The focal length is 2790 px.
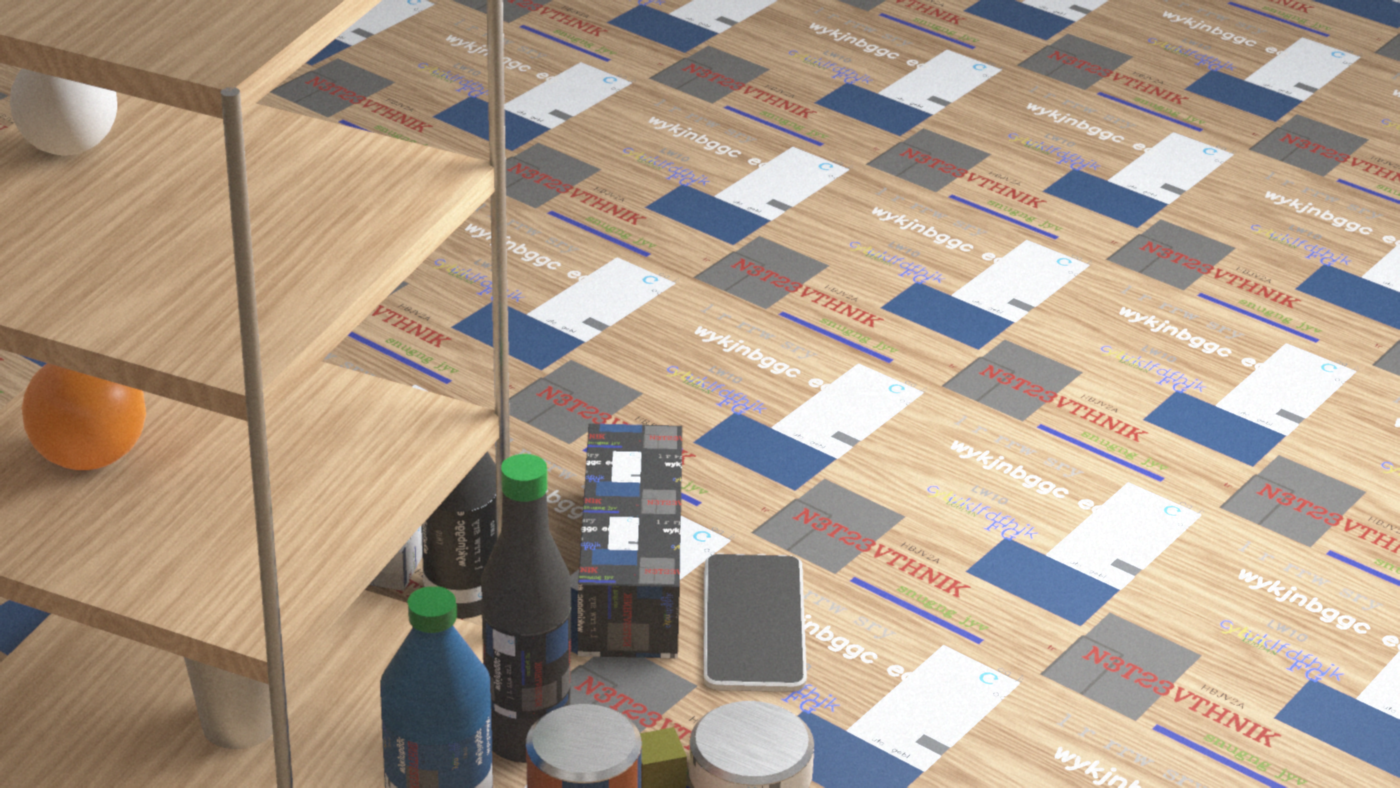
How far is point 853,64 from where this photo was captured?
279.5cm

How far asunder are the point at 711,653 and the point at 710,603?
5.8 centimetres

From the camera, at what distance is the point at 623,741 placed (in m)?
1.78

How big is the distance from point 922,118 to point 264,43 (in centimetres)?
128.5

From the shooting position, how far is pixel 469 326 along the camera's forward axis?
7.812ft

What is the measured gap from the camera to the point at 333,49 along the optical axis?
9.163 ft

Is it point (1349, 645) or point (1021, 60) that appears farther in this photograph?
point (1021, 60)

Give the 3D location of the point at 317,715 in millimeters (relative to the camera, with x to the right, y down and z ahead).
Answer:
(-266, 223, 1937)

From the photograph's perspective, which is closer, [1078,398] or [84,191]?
[84,191]

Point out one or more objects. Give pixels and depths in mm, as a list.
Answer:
- can [750,748]: 1894 mm
- ball [61,112]: 1747 mm

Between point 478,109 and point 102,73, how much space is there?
3.991ft

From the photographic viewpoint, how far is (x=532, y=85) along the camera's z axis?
8.992 ft

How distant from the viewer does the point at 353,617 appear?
2.03 meters

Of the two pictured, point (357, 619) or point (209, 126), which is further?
point (357, 619)

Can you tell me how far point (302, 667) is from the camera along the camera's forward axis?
197.9cm

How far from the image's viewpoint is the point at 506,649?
1.87 m

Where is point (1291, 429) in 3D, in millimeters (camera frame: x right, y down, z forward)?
(485, 29, 2285)

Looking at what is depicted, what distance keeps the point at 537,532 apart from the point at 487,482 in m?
0.17
